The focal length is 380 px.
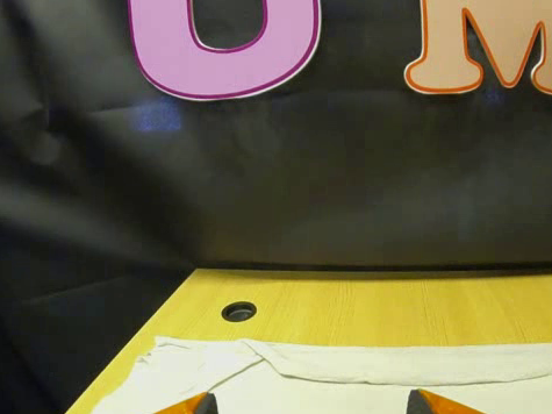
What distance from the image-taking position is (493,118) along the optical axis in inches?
16.30

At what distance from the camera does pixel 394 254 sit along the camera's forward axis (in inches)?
21.62

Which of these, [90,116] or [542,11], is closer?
[542,11]

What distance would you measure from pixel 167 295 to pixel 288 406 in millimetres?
432

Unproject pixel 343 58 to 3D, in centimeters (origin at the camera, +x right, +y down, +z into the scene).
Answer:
(7.9, -21.0, 42.2)

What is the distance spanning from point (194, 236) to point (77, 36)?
0.43m

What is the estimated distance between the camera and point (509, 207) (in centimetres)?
46.7

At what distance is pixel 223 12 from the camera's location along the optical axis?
419 mm

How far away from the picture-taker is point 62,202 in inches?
23.27

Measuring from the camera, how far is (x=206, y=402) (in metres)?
0.13

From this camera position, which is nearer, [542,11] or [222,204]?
[542,11]

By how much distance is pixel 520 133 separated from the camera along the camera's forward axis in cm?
41.3

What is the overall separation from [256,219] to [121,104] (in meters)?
0.29

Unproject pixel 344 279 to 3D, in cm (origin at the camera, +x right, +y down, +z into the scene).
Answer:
(11.2, 13.4, 58.9)

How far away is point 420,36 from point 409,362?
1.437 ft

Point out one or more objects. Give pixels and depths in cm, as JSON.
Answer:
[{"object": "yellow wooden table", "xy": [449, 302], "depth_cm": 47.4}, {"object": "black cloth wall", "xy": [321, 175], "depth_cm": 51.1}]

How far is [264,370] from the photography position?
396mm
